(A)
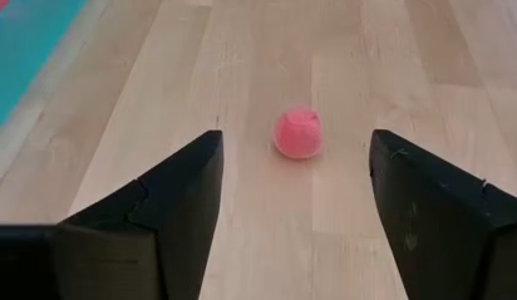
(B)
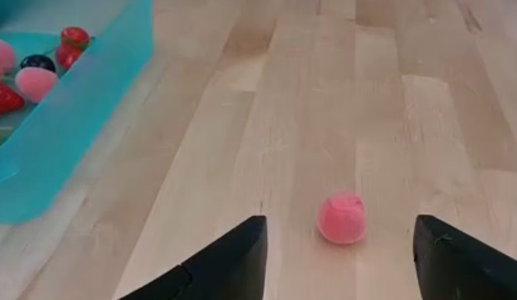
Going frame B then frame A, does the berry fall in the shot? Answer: No.
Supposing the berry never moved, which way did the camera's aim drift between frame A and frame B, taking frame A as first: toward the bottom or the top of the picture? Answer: The top.
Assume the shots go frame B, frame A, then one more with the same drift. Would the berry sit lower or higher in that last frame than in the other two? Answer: Higher.
